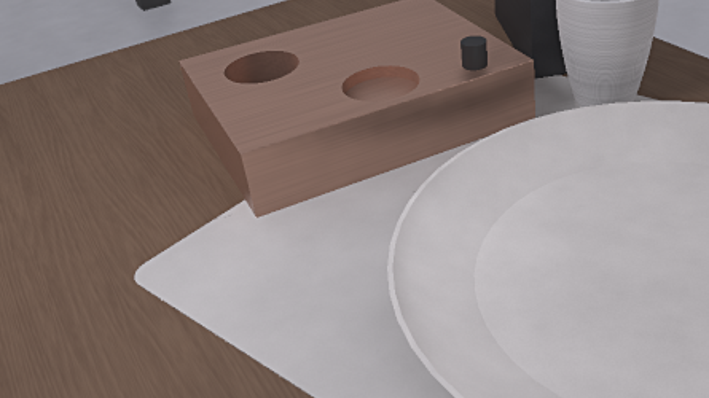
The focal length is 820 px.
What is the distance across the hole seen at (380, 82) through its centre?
approx. 5 cm
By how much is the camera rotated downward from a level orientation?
approx. 34 deg
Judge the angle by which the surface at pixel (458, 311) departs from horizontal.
approx. 22 deg
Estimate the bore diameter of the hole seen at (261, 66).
approx. 5 cm
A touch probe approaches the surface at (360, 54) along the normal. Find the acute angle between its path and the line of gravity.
approx. 0 deg
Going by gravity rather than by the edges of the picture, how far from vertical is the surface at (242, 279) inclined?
approx. 90 deg
